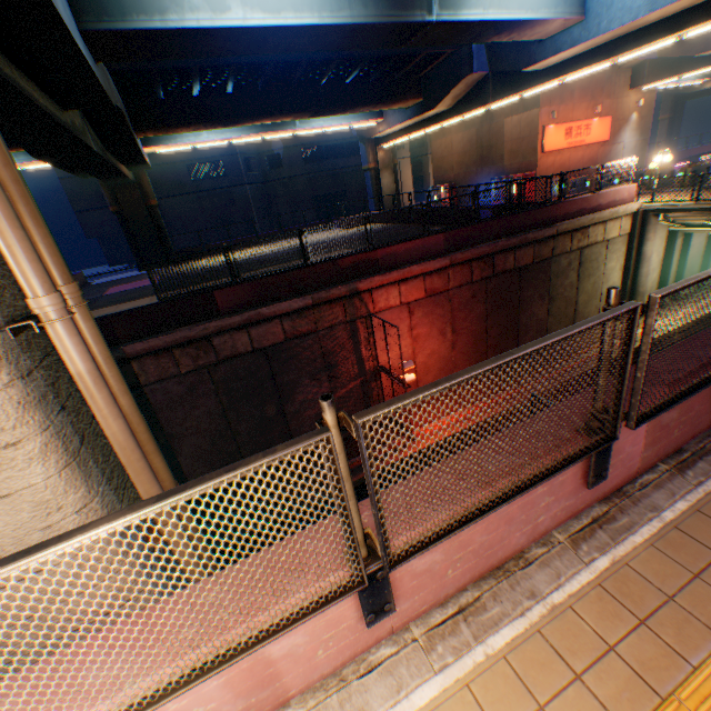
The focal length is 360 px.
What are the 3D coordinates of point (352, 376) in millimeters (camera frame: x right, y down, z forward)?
(-114, 841, 14555)

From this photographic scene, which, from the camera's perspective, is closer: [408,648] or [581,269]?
[408,648]

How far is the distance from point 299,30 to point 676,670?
1504cm

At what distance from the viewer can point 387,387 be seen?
609 inches

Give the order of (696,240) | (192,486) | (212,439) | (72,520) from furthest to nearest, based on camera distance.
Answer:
(696,240) → (212,439) → (72,520) → (192,486)

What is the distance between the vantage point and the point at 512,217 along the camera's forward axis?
15523mm

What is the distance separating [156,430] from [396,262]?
10.5 meters

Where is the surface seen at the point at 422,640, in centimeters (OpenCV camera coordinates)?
(53, 223, 279)

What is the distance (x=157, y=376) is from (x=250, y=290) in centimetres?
406

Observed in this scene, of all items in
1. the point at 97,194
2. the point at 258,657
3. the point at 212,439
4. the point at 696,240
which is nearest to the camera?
the point at 258,657

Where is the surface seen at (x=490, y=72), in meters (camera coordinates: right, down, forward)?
(7.05, -14.78, 18.58)

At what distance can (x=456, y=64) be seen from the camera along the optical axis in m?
20.4

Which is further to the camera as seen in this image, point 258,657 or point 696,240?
point 696,240

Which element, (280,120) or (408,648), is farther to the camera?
(280,120)

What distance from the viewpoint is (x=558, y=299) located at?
18.2 metres

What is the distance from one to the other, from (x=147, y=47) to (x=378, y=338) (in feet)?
37.4

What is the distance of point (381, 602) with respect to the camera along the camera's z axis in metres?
2.53

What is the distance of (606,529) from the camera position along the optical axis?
11.0ft

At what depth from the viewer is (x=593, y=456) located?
312 cm

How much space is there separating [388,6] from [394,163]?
2484cm

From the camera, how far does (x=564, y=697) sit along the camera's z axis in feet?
7.86

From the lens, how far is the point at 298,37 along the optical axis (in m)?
11.1

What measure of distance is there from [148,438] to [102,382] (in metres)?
1.08
